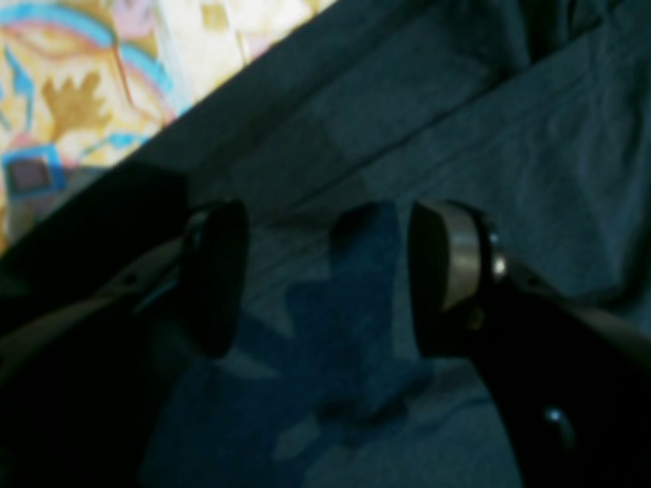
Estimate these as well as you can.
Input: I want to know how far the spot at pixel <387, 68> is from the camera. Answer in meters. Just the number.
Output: 0.13
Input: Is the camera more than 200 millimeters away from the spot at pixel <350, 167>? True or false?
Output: False
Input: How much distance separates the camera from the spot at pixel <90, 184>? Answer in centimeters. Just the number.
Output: 10
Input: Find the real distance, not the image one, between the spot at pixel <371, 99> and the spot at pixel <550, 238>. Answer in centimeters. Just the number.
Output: 9
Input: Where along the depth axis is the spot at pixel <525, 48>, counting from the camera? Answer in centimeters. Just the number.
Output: 15
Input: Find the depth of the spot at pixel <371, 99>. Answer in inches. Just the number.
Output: 5
